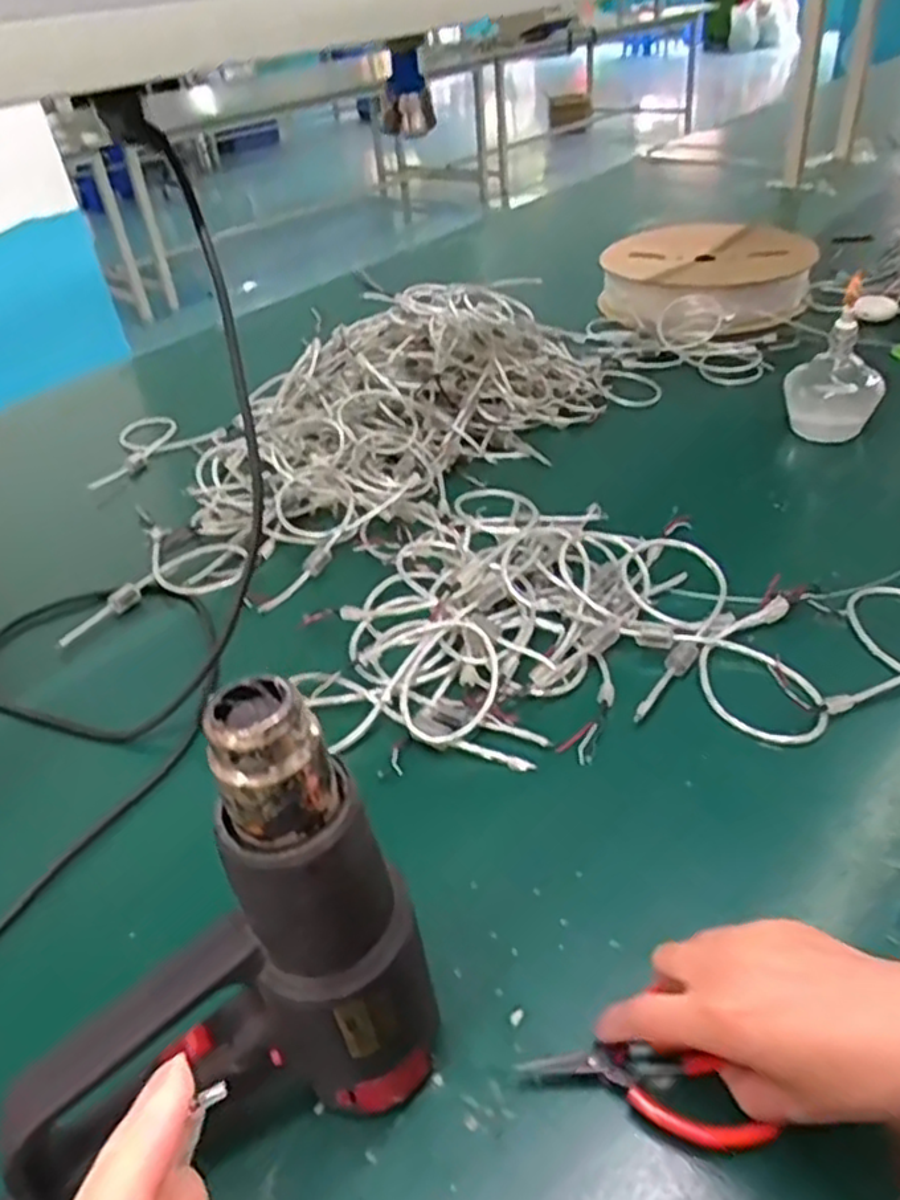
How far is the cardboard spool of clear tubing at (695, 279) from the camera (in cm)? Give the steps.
Endpoints: (599, 256), (818, 261)
Actual size: about 30.2 cm
Apparent size = sqrt((818 - 599)^2 + (261 - 256)^2) = 219 px
Focal length: about 810 px
Distance = focal length * actual size / apparent size = 810 * 30.2 / 219 = 111.7 cm
